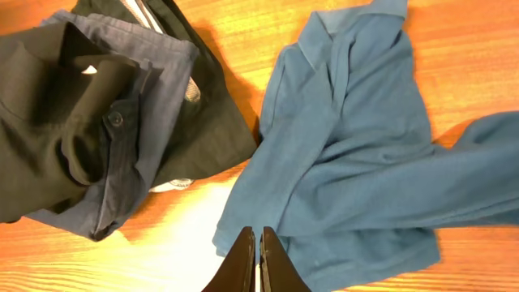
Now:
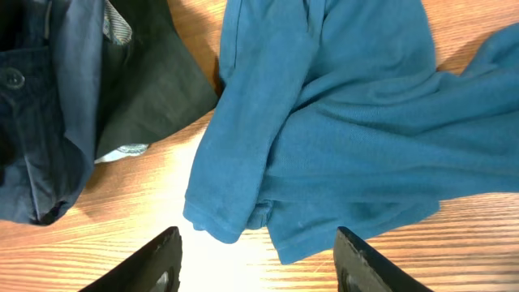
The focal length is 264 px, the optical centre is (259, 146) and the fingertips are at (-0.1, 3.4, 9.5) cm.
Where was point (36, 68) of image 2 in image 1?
[131, 113]
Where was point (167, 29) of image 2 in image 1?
[225, 93]
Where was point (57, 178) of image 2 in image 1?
[121, 199]
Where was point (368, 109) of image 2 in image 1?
[377, 167]
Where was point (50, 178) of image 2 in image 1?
[117, 199]
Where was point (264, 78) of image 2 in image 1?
[295, 136]
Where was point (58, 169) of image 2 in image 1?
[124, 192]
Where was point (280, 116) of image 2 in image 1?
[304, 166]
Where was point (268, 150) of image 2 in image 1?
[290, 191]
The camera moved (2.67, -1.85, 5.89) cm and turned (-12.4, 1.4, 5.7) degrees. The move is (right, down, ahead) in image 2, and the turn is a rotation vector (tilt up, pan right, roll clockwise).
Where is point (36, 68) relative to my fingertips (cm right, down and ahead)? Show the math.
In image 1: (131, 113)
Lens distortion: small
Corrected for the turn = (131, 113) rotated by (12.4, -1.4, -5.7) degrees = (111, 66)
Disparity in x = 111 - 36 = 75 px
Pixels from centre = 111 - 259 = -148 px
Depth = (focal length × move right - pixels from centre × move ahead) / disparity = (264 × 2.67 - (-148) × 5.89) / 75 = (704.88 - (-871.72)) / 75 = 1576.6 / 75 = 21.0 cm
Right of the camera ≈ -18.0 cm
Down from the camera ≈ -6.3 cm
From the fingertips = (right, down, depth) - fingertips = (-18.0, -6.3, 21.0) - (-0.1, 3.4, 9.5) = (-17.9, -9.7, 11.5) cm
Between the fingers? no
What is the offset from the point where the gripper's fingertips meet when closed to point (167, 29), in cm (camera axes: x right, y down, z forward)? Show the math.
In image 1: (225, 93)
Lens distortion: small
Corrected for the turn = (225, 93) rotated by (12.4, -1.4, -5.7) degrees = (207, 34)
Disparity in x = 207 - 167 = 40 px
Pixels from centre = 207 - 259 = -52 px
Depth = (focal length × move right - pixels from centre × move ahead) / disparity = (264 × 2.67 - (-52) × 5.89) / 40 = (704.88 - (-306.28)) / 40 = 1011.16 / 40 = 25.3 cm
Right of the camera ≈ -8.9 cm
Down from the camera ≈ -11.3 cm
From the fingertips = (right, down, depth) - fingertips = (-8.9, -11.3, 25.3) - (-0.1, 3.4, 9.5) = (-8.8, -14.7, 15.8) cm
Between the fingers? no
